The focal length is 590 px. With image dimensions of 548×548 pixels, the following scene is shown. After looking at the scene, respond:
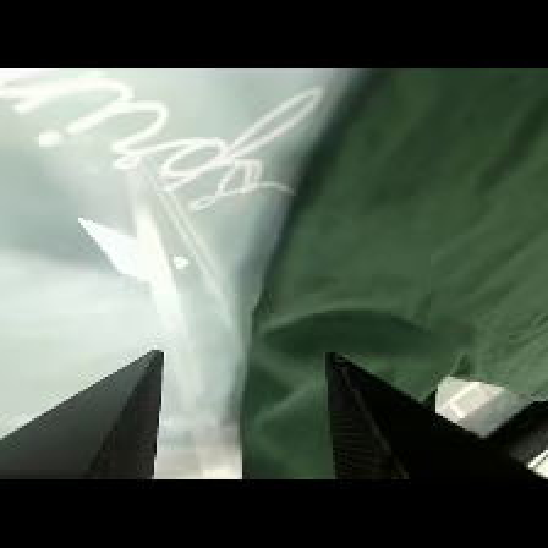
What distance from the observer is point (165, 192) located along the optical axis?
0.532 feet

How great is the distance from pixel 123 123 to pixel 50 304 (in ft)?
0.203

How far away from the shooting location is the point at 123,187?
15.3 centimetres

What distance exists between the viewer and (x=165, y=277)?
0.621 ft

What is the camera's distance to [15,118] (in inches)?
4.94

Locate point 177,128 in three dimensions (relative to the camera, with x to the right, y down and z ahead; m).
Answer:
(-0.020, -0.039, 0.148)

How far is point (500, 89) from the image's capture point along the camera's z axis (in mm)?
206

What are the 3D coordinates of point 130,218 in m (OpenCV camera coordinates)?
(-0.034, -0.018, 0.163)

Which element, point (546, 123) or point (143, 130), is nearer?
point (143, 130)

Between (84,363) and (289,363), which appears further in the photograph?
(289,363)

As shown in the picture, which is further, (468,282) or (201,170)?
(468,282)

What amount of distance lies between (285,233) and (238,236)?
0.79 inches

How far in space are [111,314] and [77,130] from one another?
71 millimetres

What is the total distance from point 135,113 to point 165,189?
27mm

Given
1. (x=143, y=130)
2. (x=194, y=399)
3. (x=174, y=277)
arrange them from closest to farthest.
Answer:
(x=143, y=130) → (x=174, y=277) → (x=194, y=399)

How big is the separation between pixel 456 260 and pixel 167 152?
7.64 inches

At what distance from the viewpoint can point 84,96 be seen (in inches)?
5.09

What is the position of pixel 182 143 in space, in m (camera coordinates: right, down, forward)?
(-0.019, -0.036, 0.152)

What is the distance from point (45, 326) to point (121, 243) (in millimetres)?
36

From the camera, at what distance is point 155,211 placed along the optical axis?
16.6 centimetres

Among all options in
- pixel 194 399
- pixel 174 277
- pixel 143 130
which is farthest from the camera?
pixel 194 399

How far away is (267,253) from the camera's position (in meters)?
0.209

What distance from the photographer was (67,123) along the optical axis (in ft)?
0.433
